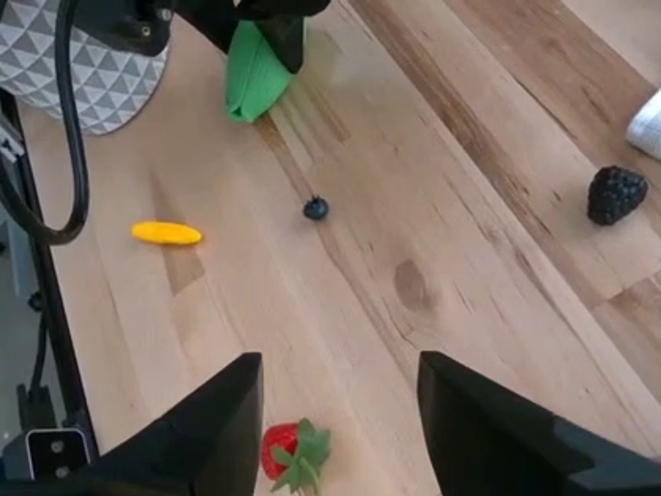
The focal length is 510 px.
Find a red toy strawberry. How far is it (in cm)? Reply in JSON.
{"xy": [294, 444], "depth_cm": 26.8}
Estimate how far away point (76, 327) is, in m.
0.403
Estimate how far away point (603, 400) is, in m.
0.229
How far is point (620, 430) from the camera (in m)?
0.223
